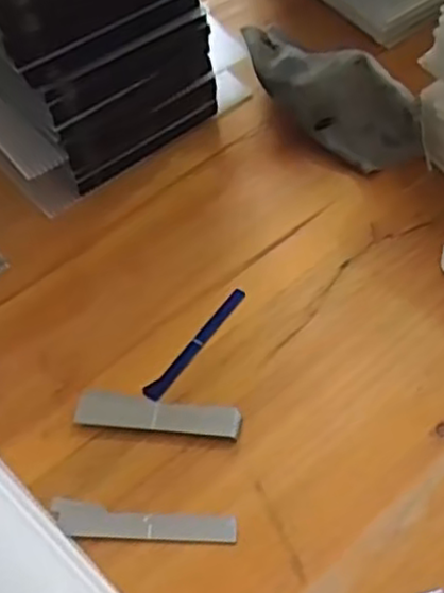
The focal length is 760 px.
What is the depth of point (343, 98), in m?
0.45
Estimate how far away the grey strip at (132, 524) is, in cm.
34.9
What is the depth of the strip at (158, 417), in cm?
37.7
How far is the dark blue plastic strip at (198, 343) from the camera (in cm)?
41.2
